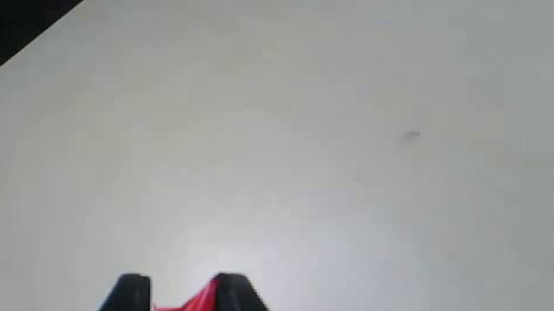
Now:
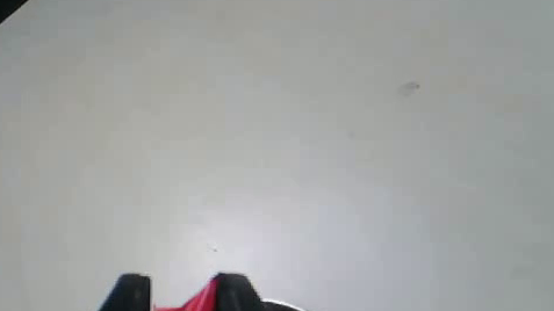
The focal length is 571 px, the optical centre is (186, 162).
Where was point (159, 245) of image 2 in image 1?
[169, 281]
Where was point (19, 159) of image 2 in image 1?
[30, 192]
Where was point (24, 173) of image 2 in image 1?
[36, 206]
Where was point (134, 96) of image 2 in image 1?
[144, 134]
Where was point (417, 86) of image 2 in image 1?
[417, 135]
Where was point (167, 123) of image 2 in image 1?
[177, 161]
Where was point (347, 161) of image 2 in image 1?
[351, 205]
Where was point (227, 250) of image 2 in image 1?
hidden
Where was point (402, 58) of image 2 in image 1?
[402, 107]
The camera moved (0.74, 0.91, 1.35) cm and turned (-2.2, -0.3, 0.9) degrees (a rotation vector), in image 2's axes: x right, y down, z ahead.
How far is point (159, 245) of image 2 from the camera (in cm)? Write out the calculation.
In image 1: (169, 281)
Lens distortion: small
Without the rotation = (169, 281) rotated by (2.2, 0.3, -0.9) degrees = (174, 259)
Disparity in x = 174 - 159 = 15 px
Pixels from centre = 174 - 186 = -12 px
Depth = (focal length * move right - pixels from centre * move ahead) / disparity = (571 * 0.74 - (-12) * 1.35) / 15 = (422.54 - (-16.2)) / 15 = 438.74 / 15 = 29.2 cm
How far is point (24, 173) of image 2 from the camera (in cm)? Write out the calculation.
In image 1: (36, 206)
Lens distortion: small
Without the rotation = (36, 206) rotated by (2.2, 0.3, -0.9) degrees = (40, 186)
Disparity in x = 40 - 24 = 16 px
Pixels from centre = 40 - 186 = -146 px
Depth = (focal length * move right - pixels from centre * move ahead) / disparity = (571 * 0.74 - (-146) * 1.35) / 16 = (422.54 - (-197.1)) / 16 = 619.64 / 16 = 38.7 cm
